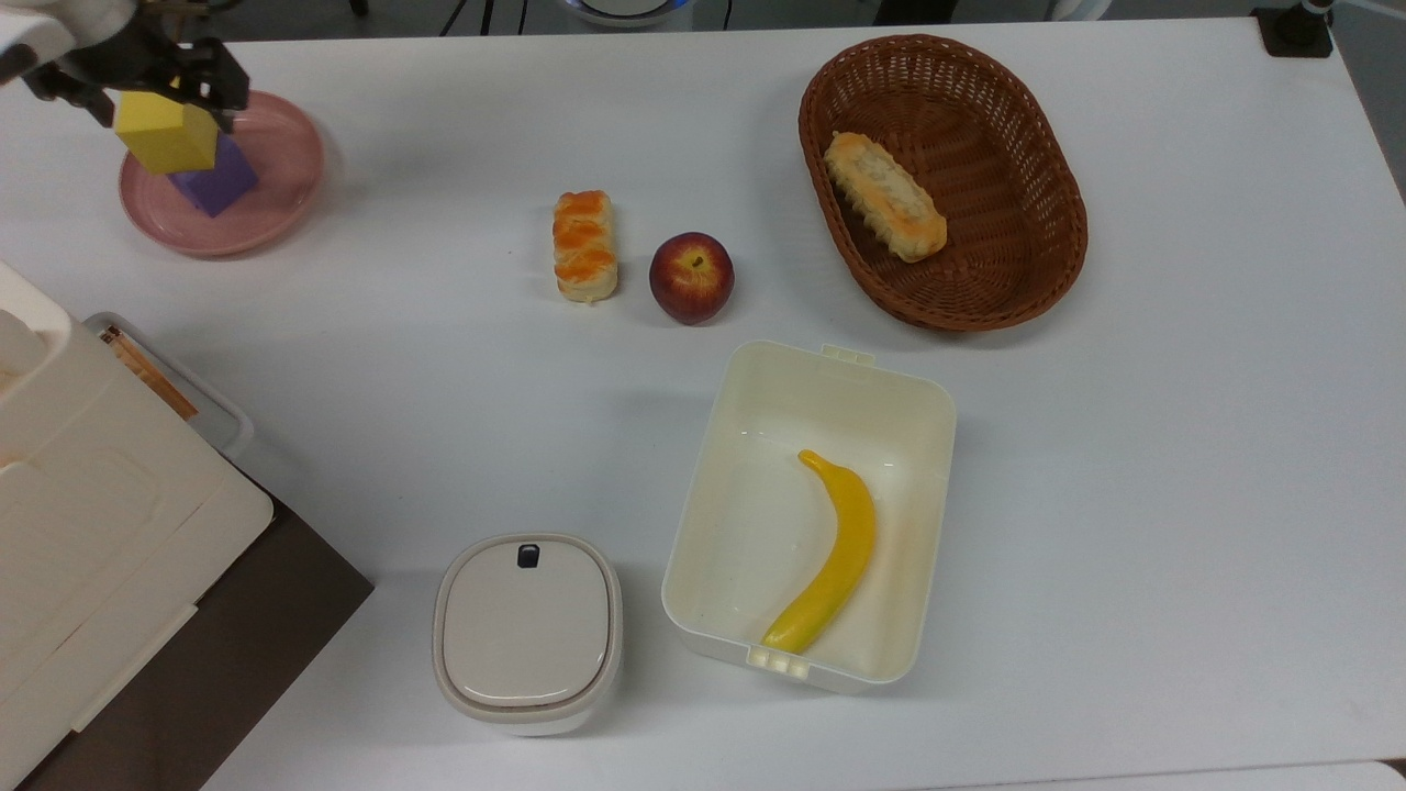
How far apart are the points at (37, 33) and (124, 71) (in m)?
0.077
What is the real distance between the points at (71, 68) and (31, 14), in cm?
7.5
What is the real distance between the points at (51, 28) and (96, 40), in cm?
3.1
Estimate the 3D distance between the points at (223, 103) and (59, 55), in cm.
12.7
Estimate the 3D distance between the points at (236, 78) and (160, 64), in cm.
6.1
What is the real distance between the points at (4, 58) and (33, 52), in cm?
1.6
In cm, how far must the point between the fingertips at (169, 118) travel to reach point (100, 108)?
4.8
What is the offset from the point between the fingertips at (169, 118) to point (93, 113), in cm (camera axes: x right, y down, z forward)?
-4.3, 0.5, -3.0
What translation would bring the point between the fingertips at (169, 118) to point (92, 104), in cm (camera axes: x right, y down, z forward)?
-3.8, 0.1, -3.8
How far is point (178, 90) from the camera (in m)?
0.721
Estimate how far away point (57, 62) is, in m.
0.646
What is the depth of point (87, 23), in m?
0.600
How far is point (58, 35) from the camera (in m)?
0.595
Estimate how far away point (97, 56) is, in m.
0.637
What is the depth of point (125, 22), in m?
0.637
